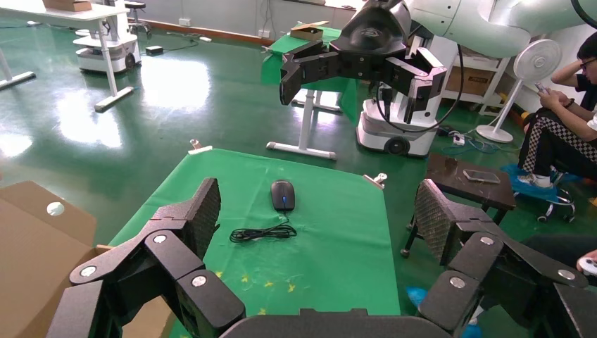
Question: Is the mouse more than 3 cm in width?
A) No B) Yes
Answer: B)

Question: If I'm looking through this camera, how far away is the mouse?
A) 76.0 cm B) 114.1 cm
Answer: A)

